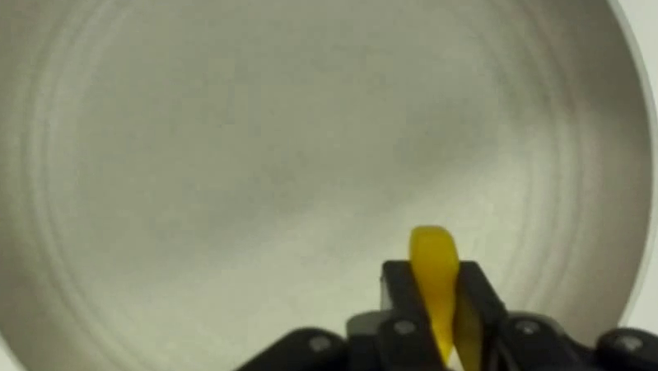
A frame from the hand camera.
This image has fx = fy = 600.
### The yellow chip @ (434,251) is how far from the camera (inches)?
6.5 in

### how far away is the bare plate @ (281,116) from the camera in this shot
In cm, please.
23.4 cm

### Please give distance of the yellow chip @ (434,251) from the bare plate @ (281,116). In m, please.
0.094 m

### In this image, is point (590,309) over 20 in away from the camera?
No

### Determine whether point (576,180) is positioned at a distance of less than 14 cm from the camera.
No

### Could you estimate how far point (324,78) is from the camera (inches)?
9.0 in

